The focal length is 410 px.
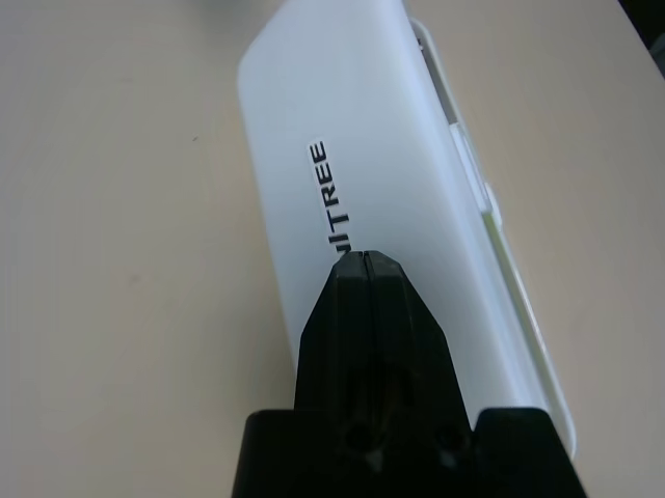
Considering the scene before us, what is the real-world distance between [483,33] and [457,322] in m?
0.150

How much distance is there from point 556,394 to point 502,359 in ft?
0.223

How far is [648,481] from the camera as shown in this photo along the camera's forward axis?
0.139m

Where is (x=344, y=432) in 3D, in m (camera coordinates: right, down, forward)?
(0.002, 0.027, 0.062)

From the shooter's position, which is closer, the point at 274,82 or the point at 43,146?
the point at 274,82

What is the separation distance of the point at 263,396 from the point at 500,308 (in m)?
0.114

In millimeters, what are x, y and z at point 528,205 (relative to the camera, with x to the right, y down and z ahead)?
(80, -19, 168)

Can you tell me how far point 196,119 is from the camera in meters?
0.215

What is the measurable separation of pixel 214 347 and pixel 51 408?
0.091 metres

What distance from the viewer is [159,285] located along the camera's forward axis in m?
0.198

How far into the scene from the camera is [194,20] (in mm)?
230

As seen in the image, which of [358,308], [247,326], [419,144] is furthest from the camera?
[247,326]

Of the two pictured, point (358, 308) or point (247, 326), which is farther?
point (247, 326)

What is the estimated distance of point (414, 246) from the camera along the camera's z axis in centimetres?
11.3

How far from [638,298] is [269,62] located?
164 millimetres

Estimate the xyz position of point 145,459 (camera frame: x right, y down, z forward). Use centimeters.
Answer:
(-8.4, 9.3, 18.2)

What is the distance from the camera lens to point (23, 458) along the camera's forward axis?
0.645 ft

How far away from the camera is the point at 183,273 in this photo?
197mm

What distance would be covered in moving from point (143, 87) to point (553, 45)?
20.9 centimetres

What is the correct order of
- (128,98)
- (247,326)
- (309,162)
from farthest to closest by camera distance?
(128,98)
(247,326)
(309,162)

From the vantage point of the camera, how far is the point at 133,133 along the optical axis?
8.80 inches

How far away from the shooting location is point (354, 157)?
0.128m
